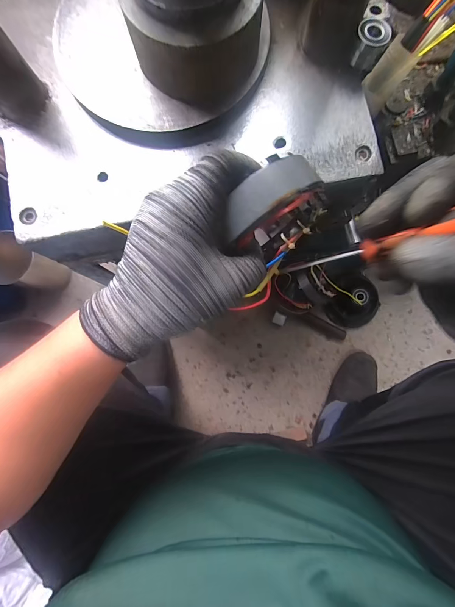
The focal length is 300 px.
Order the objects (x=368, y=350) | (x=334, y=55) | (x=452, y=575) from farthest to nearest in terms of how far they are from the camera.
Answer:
(x=368, y=350)
(x=334, y=55)
(x=452, y=575)

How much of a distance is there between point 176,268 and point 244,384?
2.086 ft

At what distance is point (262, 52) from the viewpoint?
365 millimetres

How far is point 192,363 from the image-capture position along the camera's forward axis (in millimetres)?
779

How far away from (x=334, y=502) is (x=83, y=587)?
0.221 m

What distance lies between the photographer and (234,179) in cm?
19.1

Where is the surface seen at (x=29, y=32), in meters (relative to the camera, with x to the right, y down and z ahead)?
(-0.266, -0.363, 0.397)

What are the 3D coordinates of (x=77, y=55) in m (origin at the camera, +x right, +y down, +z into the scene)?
(-0.186, -0.306, 0.366)

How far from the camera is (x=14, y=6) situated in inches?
15.78

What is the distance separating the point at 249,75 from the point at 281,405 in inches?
27.15

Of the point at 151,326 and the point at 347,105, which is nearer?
the point at 151,326

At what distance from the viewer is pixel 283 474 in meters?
0.318

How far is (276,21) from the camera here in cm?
38.5

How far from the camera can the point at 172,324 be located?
201 mm

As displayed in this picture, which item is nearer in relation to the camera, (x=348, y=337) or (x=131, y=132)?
(x=131, y=132)

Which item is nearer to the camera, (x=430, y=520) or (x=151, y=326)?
(x=151, y=326)

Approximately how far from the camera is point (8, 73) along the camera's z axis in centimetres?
32.7

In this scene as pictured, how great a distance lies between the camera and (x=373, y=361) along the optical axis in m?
0.750

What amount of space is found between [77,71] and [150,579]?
0.524m

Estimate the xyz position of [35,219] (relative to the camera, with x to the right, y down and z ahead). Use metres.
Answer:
(-0.238, -0.103, 0.365)

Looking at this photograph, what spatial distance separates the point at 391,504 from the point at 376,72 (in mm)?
564

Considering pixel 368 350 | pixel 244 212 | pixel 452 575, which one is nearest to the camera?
pixel 244 212

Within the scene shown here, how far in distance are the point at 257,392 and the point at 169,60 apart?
2.251 ft
